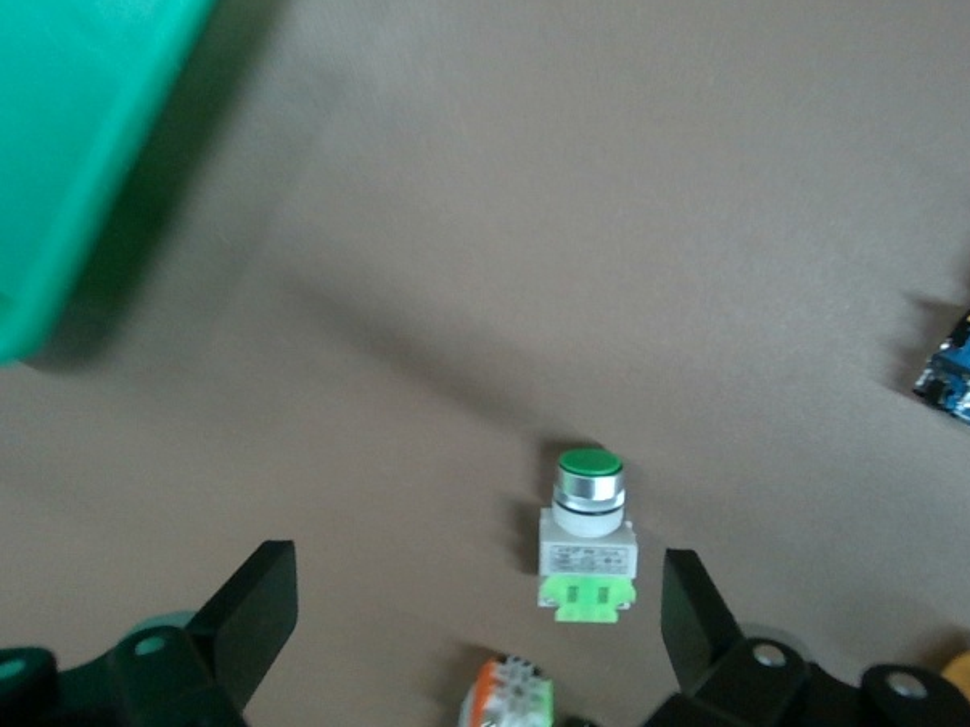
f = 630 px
(1) What does the arm have to do, in the gripper's frame, to bring its fingertips to the green tray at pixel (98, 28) (centimeters)?
Solution: Left 14.4 centimeters / up 17.4 centimeters / forward 7.8 centimeters.
